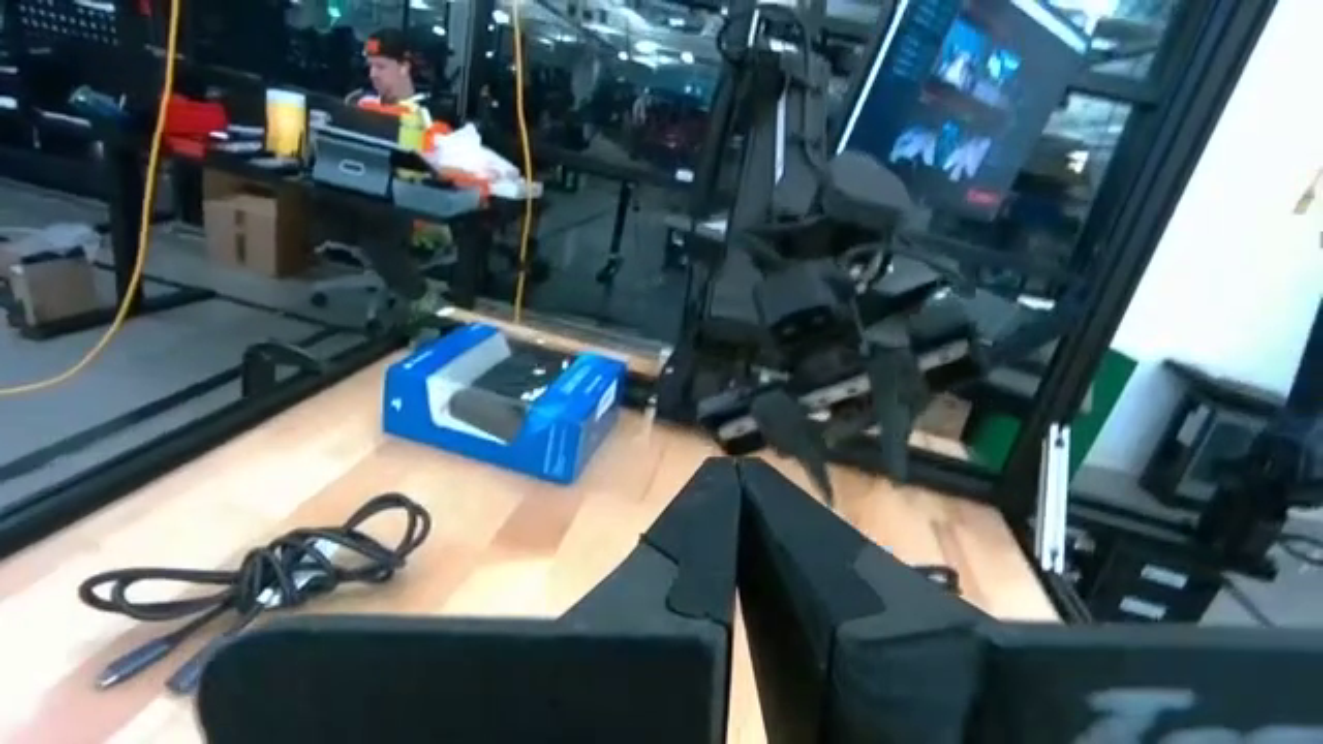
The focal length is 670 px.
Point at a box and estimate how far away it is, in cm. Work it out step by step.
Position in the image: (255, 215)
Opposite edges: (203, 216), (306, 237)
Span in pixels = √((306 - 203)² + (237 - 216)²) = 105 px
True span ≈ 49.8 cm
Depth = focal length × true span / span in pixels = 670 × 49.8 / 105 = 317.8 cm
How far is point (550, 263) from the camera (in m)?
3.638
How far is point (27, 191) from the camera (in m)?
3.419
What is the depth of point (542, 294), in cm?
363.9
